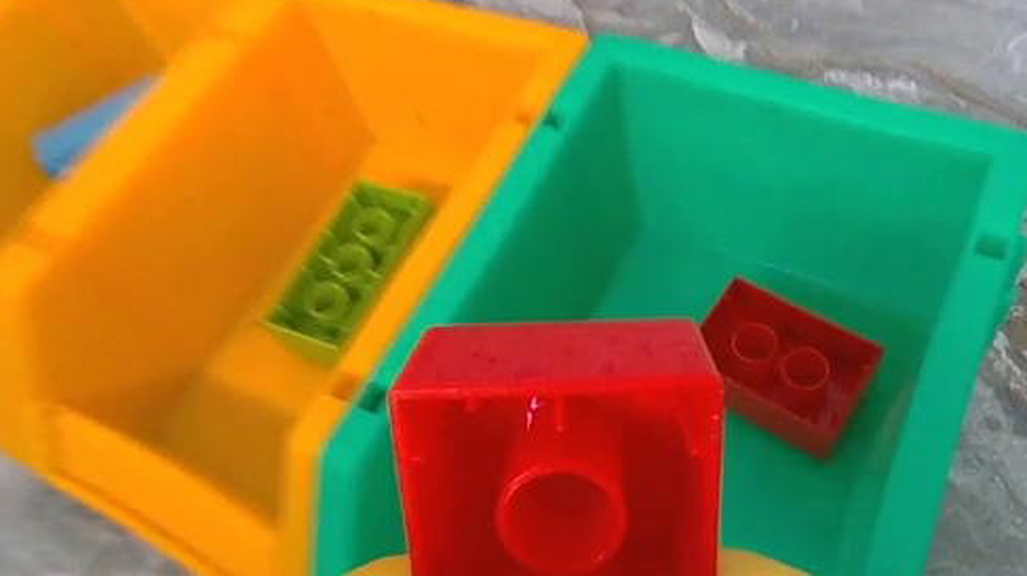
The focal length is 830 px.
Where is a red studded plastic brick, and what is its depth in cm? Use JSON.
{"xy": [562, 446], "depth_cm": 7.0}
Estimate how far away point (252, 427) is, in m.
0.279
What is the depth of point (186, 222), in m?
0.268
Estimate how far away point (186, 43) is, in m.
0.349
